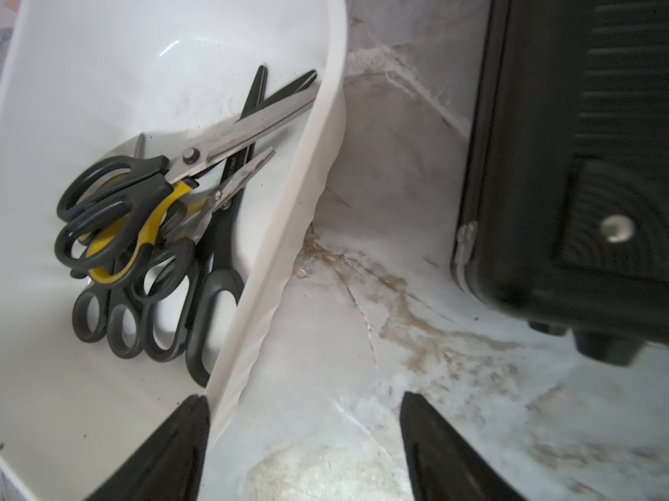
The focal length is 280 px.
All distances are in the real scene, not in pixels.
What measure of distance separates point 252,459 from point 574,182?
192 millimetres

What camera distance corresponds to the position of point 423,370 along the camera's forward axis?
14.5 cm

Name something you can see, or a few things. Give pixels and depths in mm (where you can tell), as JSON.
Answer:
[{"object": "flat black case", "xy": [606, 130], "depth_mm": 77}, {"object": "white storage box", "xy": [288, 208]}]

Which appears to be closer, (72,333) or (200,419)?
(200,419)

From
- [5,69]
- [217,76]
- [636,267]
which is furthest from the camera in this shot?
[217,76]

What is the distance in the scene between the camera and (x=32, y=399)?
141mm

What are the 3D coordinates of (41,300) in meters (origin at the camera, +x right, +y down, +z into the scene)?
(-0.185, 0.030, 0.159)

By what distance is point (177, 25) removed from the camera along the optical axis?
16.2 centimetres

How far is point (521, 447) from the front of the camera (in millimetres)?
136

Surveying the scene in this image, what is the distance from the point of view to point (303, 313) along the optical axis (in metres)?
0.158

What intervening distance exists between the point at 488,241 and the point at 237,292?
125 mm

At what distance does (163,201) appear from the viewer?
0.489 feet

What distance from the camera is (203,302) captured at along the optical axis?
0.159 metres

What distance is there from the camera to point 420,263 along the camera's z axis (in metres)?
0.145

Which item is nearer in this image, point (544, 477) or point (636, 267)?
point (636, 267)

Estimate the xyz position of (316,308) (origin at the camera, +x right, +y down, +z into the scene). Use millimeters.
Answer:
(-11, 30, 156)

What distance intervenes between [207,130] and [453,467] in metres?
0.186

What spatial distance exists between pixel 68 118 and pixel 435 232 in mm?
203
